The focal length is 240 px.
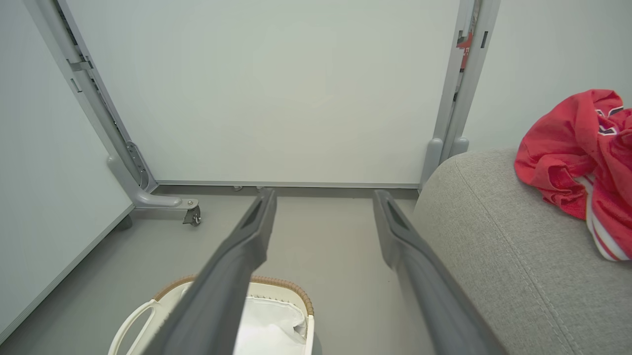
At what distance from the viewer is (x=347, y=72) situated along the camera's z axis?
0.620m

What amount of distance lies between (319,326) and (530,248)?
16.98 inches

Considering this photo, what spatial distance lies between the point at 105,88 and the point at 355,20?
762mm

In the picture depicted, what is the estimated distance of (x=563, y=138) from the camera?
28.2cm

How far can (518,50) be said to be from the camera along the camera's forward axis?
54.2cm

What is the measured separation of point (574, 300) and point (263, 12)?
0.728 metres

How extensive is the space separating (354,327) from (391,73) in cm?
61.6

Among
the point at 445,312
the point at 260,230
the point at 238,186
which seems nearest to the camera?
the point at 445,312

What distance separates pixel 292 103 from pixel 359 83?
0.623 feet

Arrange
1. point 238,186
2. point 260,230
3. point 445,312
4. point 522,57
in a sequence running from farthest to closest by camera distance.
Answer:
point 238,186 → point 522,57 → point 260,230 → point 445,312

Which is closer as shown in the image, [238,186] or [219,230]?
[219,230]

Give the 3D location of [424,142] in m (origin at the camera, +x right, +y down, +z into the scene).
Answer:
(0.315, -0.151, 0.704)

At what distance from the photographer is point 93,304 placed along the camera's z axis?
23.65 inches

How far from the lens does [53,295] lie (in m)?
0.624

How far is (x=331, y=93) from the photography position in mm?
654

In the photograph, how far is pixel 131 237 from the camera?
0.797 m

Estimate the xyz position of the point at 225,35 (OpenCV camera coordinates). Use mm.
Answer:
(-230, -399, 598)

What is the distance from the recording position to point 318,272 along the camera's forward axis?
0.639 m

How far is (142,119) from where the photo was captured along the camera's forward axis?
0.766 metres

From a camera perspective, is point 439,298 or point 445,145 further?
point 445,145

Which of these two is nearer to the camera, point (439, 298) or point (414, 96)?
point (439, 298)

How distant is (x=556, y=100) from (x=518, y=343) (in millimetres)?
688

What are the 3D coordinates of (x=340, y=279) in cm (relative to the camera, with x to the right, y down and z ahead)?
(6.2, 22.1, 62.0)
